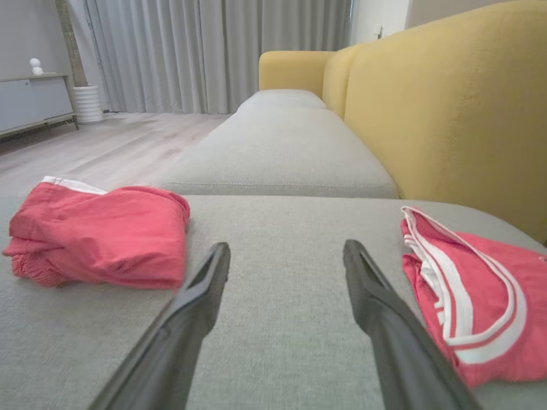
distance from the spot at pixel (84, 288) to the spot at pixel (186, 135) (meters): 2.46
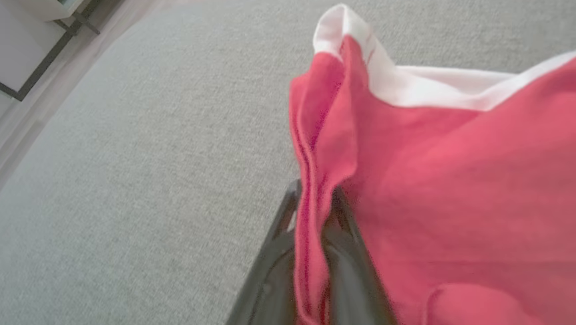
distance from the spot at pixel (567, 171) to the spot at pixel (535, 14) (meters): 0.09
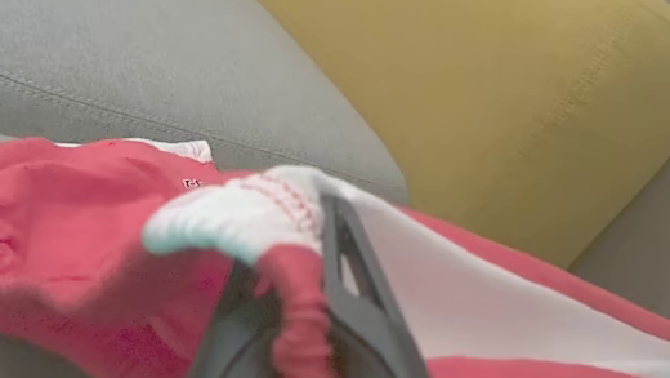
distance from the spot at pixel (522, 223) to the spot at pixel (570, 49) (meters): 0.22
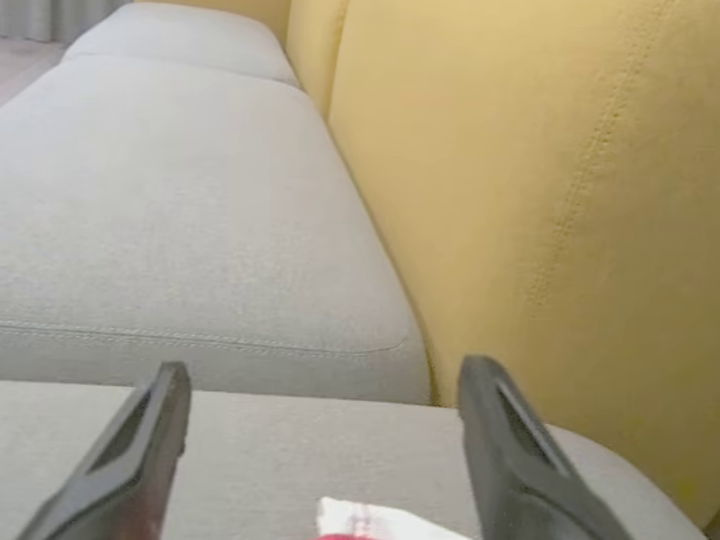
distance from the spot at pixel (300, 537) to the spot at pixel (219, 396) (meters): 0.15
